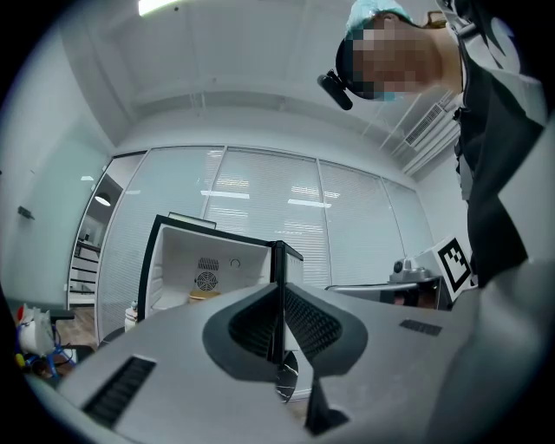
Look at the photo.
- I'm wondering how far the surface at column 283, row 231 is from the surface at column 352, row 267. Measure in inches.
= 27.6
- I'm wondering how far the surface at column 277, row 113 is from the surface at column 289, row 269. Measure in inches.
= 90.7
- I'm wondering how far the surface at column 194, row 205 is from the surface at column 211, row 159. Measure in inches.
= 22.0
